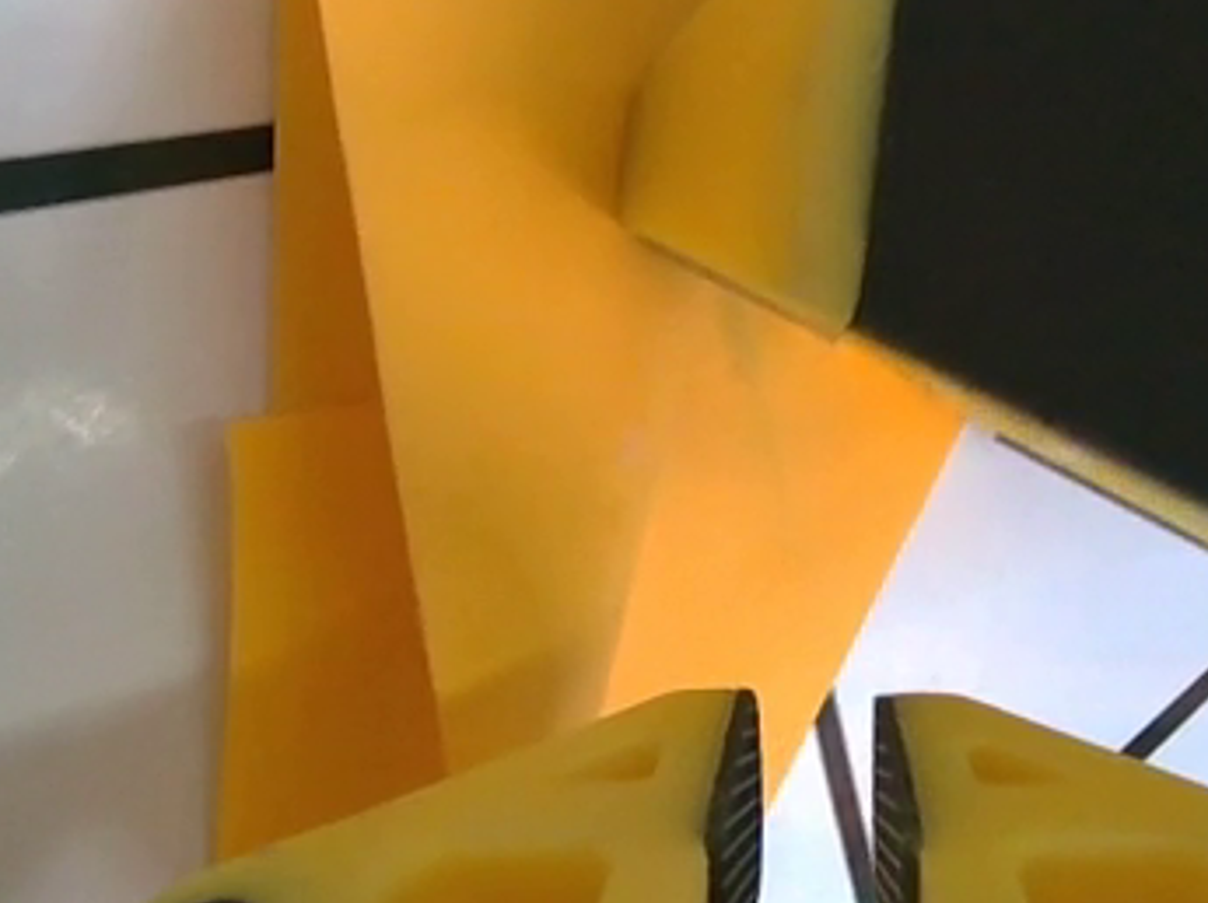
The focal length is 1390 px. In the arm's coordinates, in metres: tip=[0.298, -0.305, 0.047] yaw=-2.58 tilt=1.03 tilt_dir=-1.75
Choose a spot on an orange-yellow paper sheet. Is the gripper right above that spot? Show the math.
Orange-yellow paper sheet: pixel (551, 484)
Spot straight below the gripper: (511, 717)
Offset right in the picture ≈ 0.004 m
Offset up in the picture ≈ 0.019 m
Picture right, in the arm's axes = (cos(yaw), sin(yaw)) = (cos(-2.58), sin(-2.58)) = (-0.846, -0.533)
Picture up, in the arm's axes = (-sin(yaw), cos(yaw)) = (0.533, -0.846)
Move = offset right · picture right + offset up · picture up = 0.004 · (-0.846, -0.533) + 0.019 · (0.533, -0.846) = (0.007, -0.018) m
Target = tip + move = (0.298, -0.305) + (0.007, -0.018) = (0.305, -0.323) m
Distance to move = √(0.007² + (-0.018)²) = 0.019 m
Lined up (within 0.02 m)? 0.019 < 0.02, so yes
